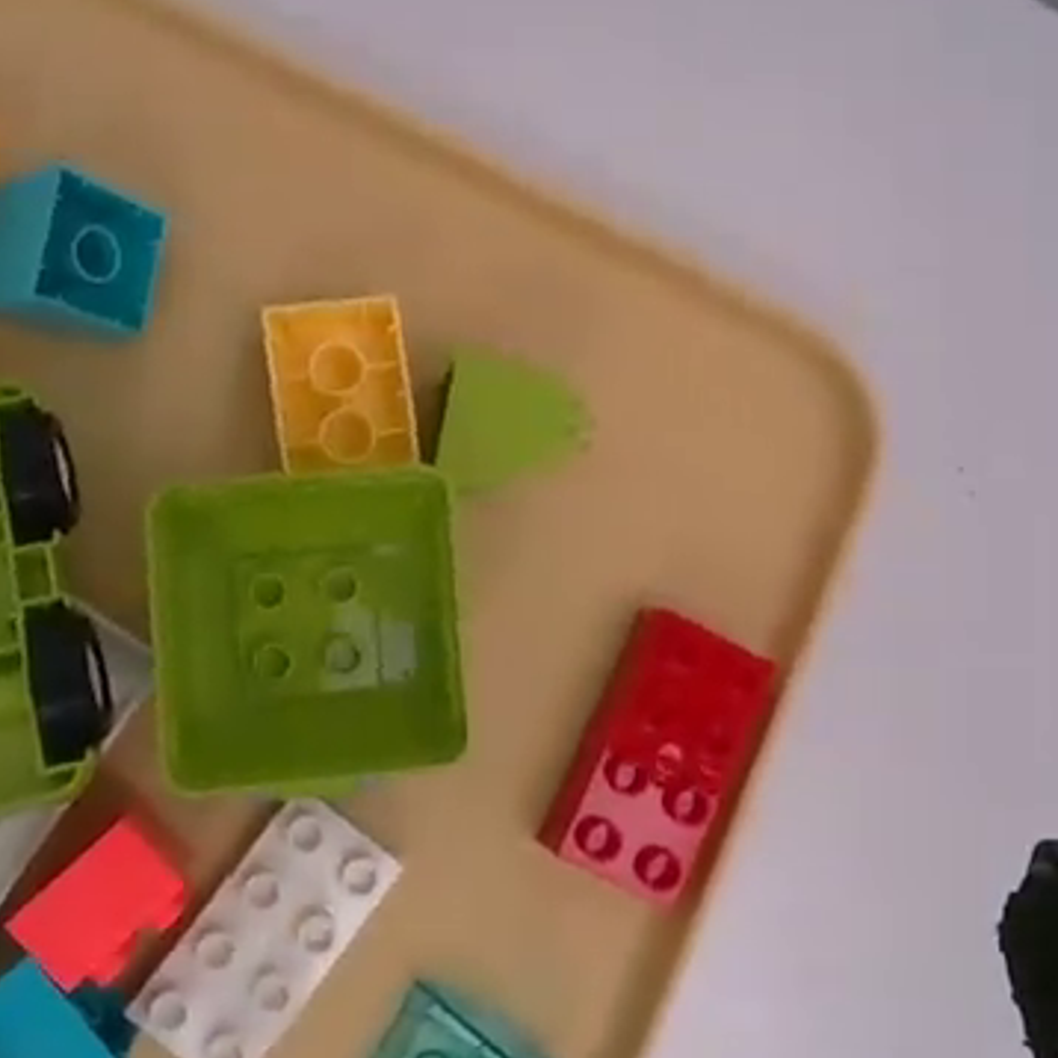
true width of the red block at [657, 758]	4.1 cm.
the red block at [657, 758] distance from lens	27.4 cm.
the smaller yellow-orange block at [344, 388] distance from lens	27.3 cm.
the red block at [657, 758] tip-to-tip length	6.3 cm.
